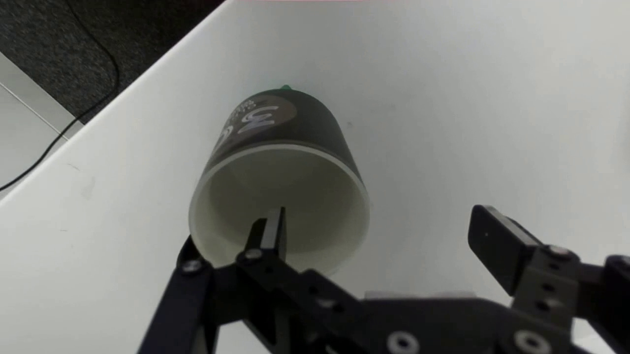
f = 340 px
From the camera, how far is the dark mug @ (283, 177)? Measure in cm. No need to be exact. Reply in plain English.

About 30 cm.

From the camera, how far is pixel (244, 18)? Measure in cm. No need to be exact. Reply in plain English.

About 24 cm.

From the camera, how far is pixel (470, 132)? Measure in cm. No need to be exact. Reply in plain English.

About 29 cm.

From the camera, how far is pixel (509, 264)? Measure in cm. No need to be exact. Reply in plain English.

About 13 cm.

From the camera, how far is pixel (421, 74)? Measure in cm. No need to be exact. Reply in plain English.

About 27 cm.

From the camera, how far is pixel (157, 176)? Measure in cm. No need to be exact. Reply in plain English.

About 30 cm.

which is deeper pixel (513, 96) or pixel (416, 292)
Reply in plain English.

pixel (416, 292)

